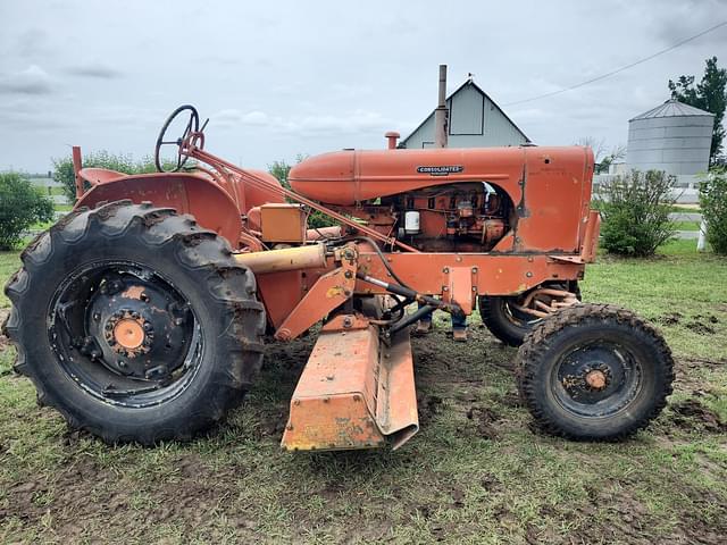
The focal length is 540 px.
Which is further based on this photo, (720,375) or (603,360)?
(720,375)

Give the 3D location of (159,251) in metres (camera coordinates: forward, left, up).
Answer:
(2.87, 1.07, 0.11)

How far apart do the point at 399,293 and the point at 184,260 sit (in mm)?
1349

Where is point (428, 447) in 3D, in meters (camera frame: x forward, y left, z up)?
(2.97, -0.36, -0.96)

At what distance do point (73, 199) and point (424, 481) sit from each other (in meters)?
15.4

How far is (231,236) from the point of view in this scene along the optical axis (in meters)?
3.63

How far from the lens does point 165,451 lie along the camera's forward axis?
292cm

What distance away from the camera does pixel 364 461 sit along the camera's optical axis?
2.82 meters

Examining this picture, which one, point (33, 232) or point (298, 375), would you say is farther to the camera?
point (33, 232)

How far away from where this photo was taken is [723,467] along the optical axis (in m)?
2.82

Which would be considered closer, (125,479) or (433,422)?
(125,479)

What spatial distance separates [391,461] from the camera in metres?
2.82

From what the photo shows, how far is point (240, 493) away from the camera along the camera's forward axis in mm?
2584

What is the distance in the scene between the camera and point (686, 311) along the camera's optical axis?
19.6ft

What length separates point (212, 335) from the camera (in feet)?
9.41

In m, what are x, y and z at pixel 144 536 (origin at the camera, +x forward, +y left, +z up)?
(2.31, 0.93, -1.12)

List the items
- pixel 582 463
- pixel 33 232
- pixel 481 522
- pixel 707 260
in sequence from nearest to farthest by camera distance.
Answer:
pixel 481 522
pixel 582 463
pixel 707 260
pixel 33 232

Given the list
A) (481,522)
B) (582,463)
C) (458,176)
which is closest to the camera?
(481,522)

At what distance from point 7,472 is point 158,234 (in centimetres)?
143

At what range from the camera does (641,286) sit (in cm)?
725

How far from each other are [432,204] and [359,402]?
1807 millimetres

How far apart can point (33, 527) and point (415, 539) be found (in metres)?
1.65

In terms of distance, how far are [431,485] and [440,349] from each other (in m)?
2.22
